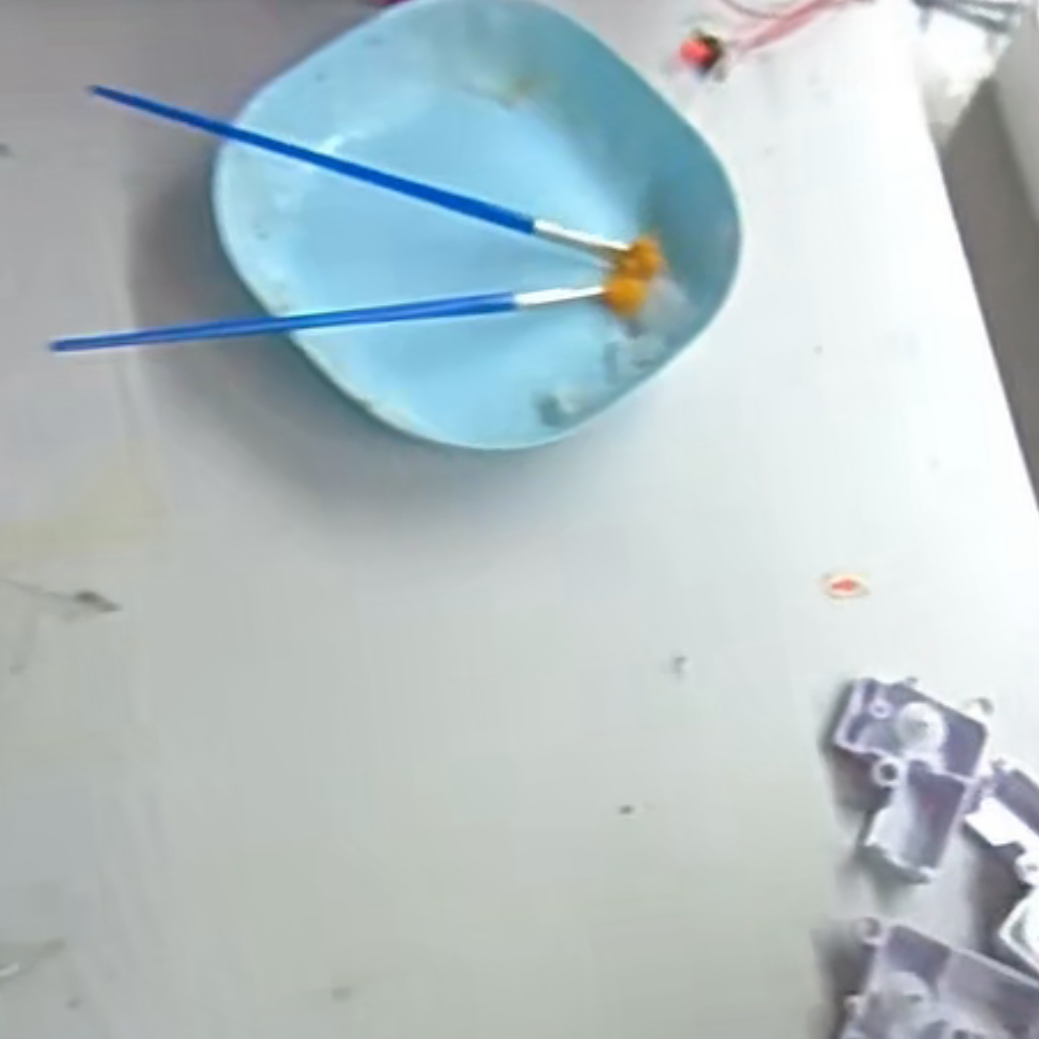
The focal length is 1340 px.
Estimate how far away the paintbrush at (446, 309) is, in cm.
36.1
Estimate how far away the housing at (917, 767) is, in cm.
35.1
